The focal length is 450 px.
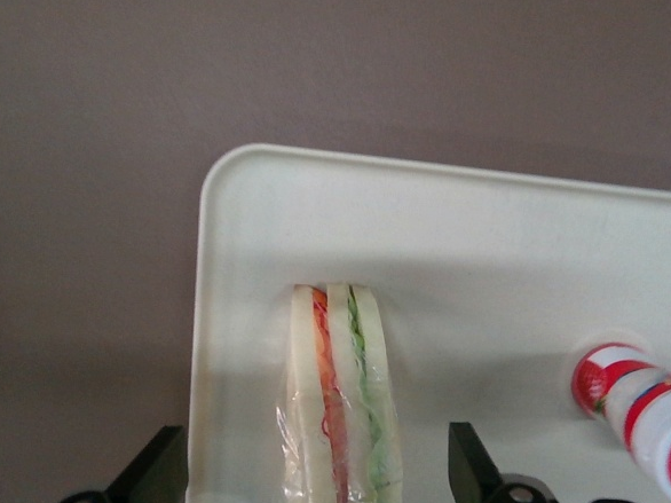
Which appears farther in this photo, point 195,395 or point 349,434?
point 195,395

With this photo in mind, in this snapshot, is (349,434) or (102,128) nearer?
(349,434)

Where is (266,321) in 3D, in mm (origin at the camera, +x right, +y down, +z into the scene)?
(-41, 42, 264)

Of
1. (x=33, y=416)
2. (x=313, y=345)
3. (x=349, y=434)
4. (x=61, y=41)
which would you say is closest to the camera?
(x=349, y=434)

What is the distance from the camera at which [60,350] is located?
0.272 metres

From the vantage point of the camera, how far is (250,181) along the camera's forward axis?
0.830ft

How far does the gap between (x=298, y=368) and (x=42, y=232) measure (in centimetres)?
17.4

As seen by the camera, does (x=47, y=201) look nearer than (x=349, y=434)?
No

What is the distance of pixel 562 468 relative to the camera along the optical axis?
278mm

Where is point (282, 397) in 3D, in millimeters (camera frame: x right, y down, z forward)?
(-32, 89, 270)

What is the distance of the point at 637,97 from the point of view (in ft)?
0.812

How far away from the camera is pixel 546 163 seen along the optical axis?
0.829ft

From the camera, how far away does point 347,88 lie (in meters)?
0.249

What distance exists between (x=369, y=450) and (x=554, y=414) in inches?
5.87

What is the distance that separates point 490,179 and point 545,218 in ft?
0.132

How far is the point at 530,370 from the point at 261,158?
0.206 meters

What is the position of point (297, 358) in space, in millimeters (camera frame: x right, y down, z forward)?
(-19, 52, 217)

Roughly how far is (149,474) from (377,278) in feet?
0.548

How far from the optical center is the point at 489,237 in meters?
0.257

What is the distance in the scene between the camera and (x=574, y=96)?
248 millimetres

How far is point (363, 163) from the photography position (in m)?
0.252

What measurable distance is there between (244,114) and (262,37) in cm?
4.2

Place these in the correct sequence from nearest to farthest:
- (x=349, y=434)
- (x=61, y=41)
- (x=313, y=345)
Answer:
(x=349, y=434)
(x=313, y=345)
(x=61, y=41)
